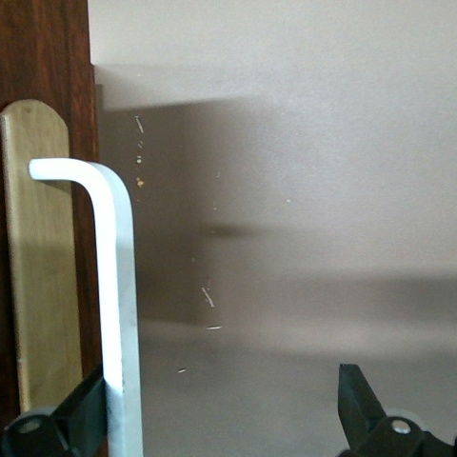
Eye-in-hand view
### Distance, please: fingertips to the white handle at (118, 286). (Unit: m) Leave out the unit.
0.069

